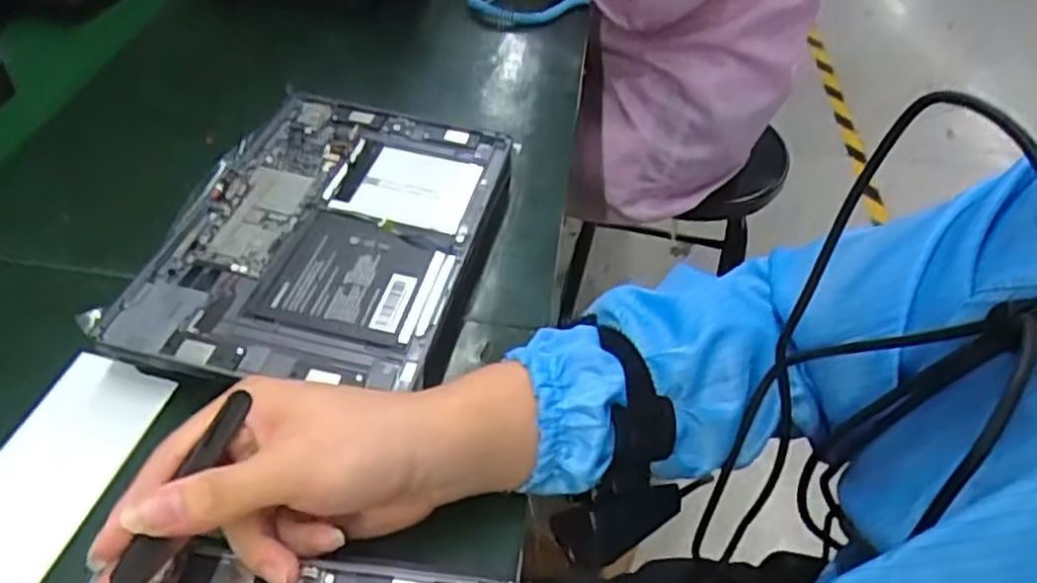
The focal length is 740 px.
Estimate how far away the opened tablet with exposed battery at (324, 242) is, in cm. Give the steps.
Opposite edges: (79, 316), (467, 316)
True size ≈ 24.1 cm
Apparent size = 467 − 79 = 388 px
Distance = focal length × true size ÷ apparent size = 740 × 24.1 ÷ 388 = 46.0 cm
